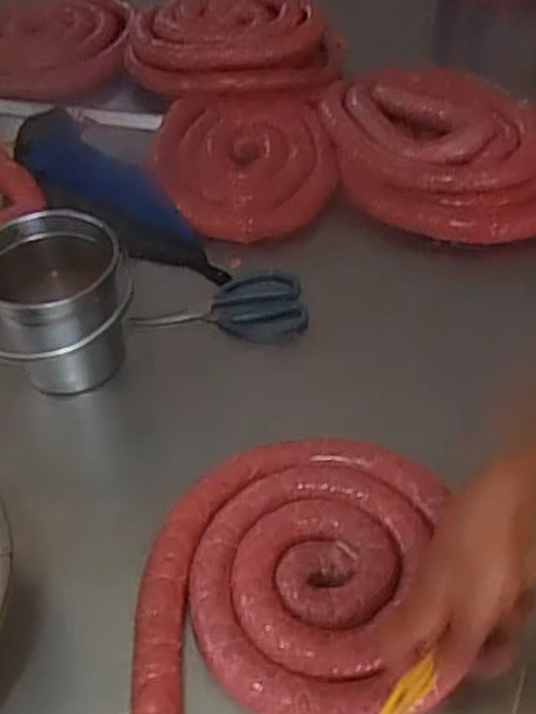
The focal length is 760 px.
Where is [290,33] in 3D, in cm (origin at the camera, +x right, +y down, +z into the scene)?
(3.3, -48.0, 115.4)

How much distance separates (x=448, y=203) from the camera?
928mm

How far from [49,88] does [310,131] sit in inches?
17.85

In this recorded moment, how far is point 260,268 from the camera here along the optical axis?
89.1 centimetres

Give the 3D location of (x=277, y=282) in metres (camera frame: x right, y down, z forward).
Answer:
(0.010, -0.085, 0.879)

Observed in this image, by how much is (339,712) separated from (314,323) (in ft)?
1.390

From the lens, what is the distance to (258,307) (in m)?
0.842

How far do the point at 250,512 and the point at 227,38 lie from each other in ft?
2.433

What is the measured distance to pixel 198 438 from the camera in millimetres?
814

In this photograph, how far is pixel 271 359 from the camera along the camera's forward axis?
82.8 cm

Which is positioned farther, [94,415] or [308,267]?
[308,267]

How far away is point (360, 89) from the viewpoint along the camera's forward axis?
3.454ft

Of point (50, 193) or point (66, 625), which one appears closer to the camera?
point (66, 625)

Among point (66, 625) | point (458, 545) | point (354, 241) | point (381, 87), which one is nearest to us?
point (458, 545)

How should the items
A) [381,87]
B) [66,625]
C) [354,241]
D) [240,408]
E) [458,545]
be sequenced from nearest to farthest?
1. [458,545]
2. [66,625]
3. [240,408]
4. [354,241]
5. [381,87]

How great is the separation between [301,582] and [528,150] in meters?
0.657

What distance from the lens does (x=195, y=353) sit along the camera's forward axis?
31.53 inches

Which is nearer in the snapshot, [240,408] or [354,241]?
[240,408]

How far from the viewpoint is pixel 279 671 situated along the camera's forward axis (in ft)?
1.754

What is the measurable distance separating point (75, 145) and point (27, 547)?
21.12 inches

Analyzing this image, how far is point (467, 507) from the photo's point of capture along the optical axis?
1.537 ft

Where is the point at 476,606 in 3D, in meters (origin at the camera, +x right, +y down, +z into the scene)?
(0.126, 0.151, 0.459)

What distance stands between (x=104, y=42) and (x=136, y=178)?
1.052 feet
